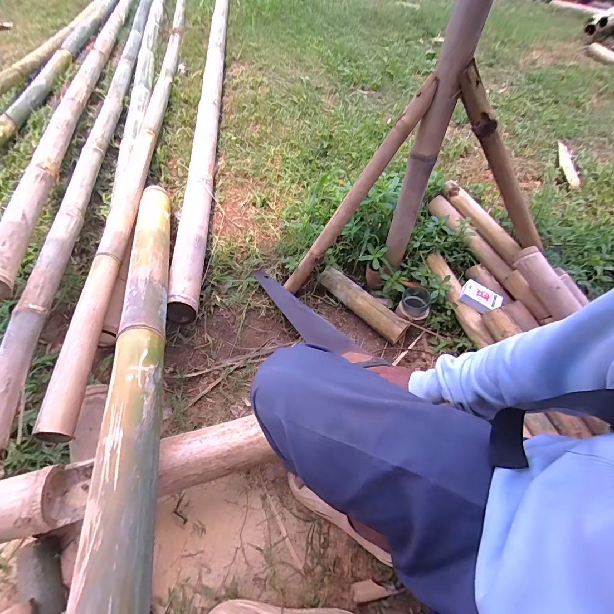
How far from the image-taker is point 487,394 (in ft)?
1.525

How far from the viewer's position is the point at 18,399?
0.606 meters

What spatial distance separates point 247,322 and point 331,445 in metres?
0.578

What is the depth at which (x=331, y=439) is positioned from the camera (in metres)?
0.340

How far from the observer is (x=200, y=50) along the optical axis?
177.7 centimetres

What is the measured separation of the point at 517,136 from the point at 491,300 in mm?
768

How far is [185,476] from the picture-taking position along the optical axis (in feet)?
1.758

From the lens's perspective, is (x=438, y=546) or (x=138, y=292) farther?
(x=138, y=292)

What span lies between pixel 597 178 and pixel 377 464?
1247 millimetres

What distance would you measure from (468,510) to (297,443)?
0.643 feet

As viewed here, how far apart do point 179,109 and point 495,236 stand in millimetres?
1371

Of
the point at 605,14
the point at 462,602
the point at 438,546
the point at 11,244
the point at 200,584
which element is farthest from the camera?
the point at 605,14

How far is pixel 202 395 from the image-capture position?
2.502 feet

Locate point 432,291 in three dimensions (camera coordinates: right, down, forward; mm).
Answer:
(330, -42, 846)

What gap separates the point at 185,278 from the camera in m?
0.783

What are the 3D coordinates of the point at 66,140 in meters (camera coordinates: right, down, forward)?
(-0.781, -0.540, 1.043)

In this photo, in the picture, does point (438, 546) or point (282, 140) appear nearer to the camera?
point (438, 546)

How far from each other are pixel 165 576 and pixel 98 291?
1.844ft

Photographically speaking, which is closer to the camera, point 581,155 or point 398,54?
point 581,155

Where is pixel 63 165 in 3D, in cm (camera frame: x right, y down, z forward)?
(-77.7, -45.3, 102.6)

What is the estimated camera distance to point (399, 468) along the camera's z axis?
1.099 ft

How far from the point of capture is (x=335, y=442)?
1.115 feet

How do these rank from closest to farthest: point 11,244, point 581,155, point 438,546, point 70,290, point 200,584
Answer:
point 438,546 → point 200,584 → point 11,244 → point 70,290 → point 581,155
